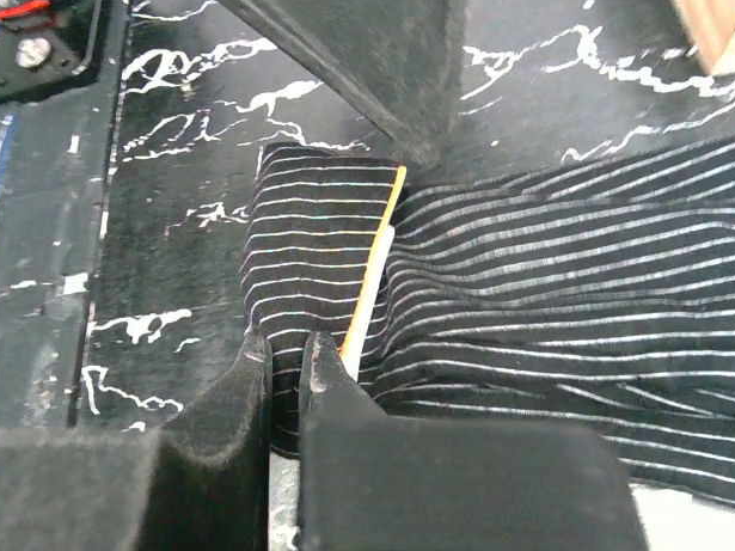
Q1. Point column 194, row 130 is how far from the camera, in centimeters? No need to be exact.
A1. 22 cm

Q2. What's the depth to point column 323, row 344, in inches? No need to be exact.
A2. 5 in

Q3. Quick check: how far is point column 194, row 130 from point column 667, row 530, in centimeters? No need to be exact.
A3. 22 cm

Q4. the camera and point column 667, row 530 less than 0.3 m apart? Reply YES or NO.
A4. YES

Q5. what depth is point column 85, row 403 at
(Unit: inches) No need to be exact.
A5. 7 in

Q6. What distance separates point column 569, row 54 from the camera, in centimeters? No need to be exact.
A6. 20 cm

